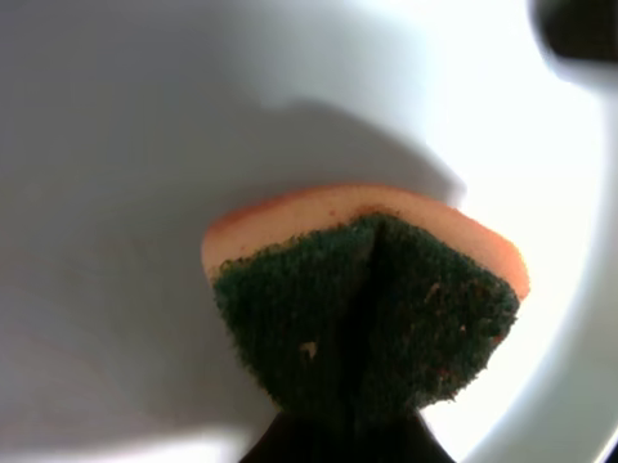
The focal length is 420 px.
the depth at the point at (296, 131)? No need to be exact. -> 3 in
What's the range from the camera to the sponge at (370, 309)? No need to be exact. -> 3 in
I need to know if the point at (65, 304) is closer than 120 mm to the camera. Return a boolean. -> true
